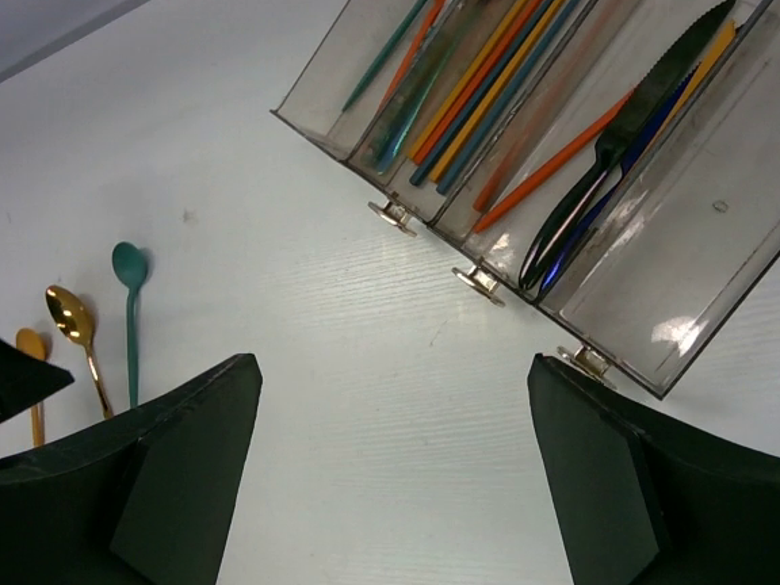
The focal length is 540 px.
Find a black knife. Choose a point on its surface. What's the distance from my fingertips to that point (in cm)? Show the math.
Where the fingertips would meet: pixel (390, 366), depth: about 14.9 cm
Black knife: pixel (656, 90), depth: about 32.6 cm
Ahead = object depth - fingertip depth = 32.6 - 14.9 = 17.7 cm
Right of the fingertips: about 16.4 cm
Down from the fingertips: about -14.5 cm
Distance = sqrt(ahead^2 + right^2 + down^2) = sqrt(17.7^2 + 16.4^2 + (-14.5)^2) = 28.2 cm
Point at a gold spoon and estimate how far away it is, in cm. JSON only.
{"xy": [68, 313], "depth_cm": 52.3}
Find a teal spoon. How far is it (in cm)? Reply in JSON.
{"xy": [129, 260], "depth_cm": 50.5}
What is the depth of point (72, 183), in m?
0.585
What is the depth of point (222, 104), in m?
0.499
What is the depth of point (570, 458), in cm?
11.3
